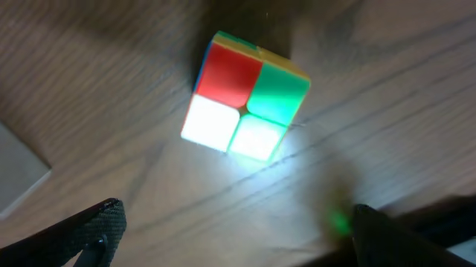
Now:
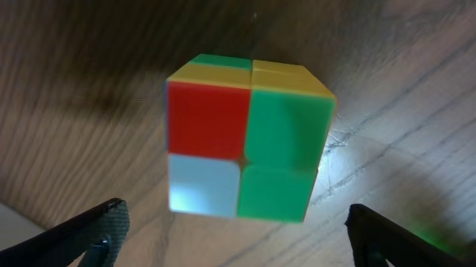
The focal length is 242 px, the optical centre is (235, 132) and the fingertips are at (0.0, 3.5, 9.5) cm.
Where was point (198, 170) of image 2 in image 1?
[211, 111]
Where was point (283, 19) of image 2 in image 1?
[285, 23]
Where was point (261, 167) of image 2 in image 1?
[255, 117]
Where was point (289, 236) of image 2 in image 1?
[246, 191]
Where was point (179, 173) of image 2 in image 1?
[198, 110]
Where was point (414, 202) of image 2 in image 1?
[338, 180]
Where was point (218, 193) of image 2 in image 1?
[219, 130]
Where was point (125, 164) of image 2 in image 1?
[128, 105]
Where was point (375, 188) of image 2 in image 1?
[316, 164]
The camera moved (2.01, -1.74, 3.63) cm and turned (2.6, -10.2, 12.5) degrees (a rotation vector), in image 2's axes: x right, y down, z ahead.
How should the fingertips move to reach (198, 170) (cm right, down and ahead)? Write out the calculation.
In image 1: (211, 111)
Lens distortion: small
With the camera's turn undone = (211, 111) rotated by (-2.6, 10.2, -12.5) degrees = (251, 123)
Disparity in x = 251 - 198 = 53 px
Pixels from centre = 251 - 235 = 16 px
Depth = (focal length * move right - pixels from centre * move ahead) / disparity = (242 * 2.01 - 16 * 3.63) / 53 = (486.42 - 58.08) / 53 = 428.34 / 53 = 8.1 cm
Right of the camera = (x - centre x) * depth / focal length = (198 - 235) * 8.1 / 242 = -1.2 cm
Down from the camera = (y - centre y) * depth / focal length = (170 - 132) * 8.1 / 242 = 1.3 cm
Offset = (right, down, depth) - fingertips = (-1.2, 1.3, 8.1) - (0.0, 3.5, 9.5) = (-1.2, -2.2, -1.4) cm
If I closed now, would that point be between the fingertips? no
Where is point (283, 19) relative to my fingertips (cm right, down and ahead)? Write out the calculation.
In image 1: (285, 23)
Lens distortion: small
With the camera's turn undone = (285, 23) rotated by (-2.6, 10.2, -12.5) degrees = (305, 18)
Disparity in x = 305 - 283 = 22 px
Pixels from centre = 305 - 235 = 70 px
Depth = (focal length * move right - pixels from centre * move ahead) / disparity = (242 * 2.01 - 70 * 3.63) / 22 = (486.42 - 254.1) / 22 = 232.32 / 22 = 10.6 cm
Right of the camera = (x - centre x) * depth / focal length = (283 - 235) * 10.6 / 242 = 2.1 cm
Down from the camera = (y - centre y) * depth / focal length = (19 - 132) * 10.6 / 242 = -4.9 cm
Offset = (right, down, depth) - fingertips = (2.1, -4.9, 10.6) - (0.0, 3.5, 9.5) = (2.1, -8.4, 1.1) cm
If I closed now, would that point be between the fingertips? no
